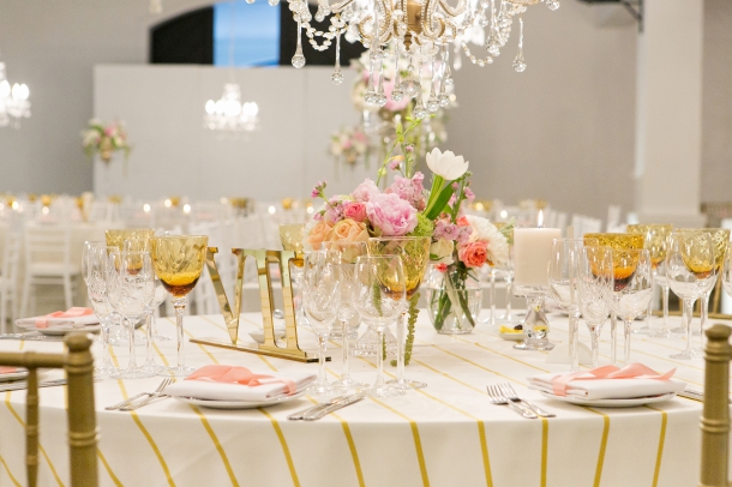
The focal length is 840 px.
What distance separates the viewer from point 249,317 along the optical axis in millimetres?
2355

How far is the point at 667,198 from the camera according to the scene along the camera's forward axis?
7.00 metres

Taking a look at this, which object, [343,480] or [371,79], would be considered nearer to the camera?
[343,480]

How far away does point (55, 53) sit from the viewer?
12195 millimetres

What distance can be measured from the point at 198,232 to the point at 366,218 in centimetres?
167

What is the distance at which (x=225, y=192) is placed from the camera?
11461 millimetres

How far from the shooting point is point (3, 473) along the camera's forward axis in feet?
4.50

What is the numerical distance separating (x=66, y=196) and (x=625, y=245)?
36.1ft

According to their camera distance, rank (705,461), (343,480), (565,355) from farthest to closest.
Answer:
(565,355) → (343,480) → (705,461)

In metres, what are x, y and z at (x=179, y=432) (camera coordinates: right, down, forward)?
(-0.27, 0.27, 1.20)

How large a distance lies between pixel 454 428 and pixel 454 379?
1.09 feet

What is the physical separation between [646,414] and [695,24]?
643 centimetres

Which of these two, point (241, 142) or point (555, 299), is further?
point (241, 142)

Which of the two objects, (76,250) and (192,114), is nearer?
(76,250)

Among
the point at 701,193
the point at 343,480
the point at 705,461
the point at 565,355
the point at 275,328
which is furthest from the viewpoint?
the point at 701,193

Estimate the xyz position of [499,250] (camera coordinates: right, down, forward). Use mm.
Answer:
(309, 15, 1929)

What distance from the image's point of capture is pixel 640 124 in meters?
7.92

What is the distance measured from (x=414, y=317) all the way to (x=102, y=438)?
69 cm

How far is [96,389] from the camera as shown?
141 cm

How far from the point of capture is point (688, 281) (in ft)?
5.75

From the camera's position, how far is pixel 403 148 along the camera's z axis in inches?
70.1

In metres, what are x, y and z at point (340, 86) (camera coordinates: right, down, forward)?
(-0.34, -2.07, 11.05)

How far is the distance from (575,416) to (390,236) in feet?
1.80
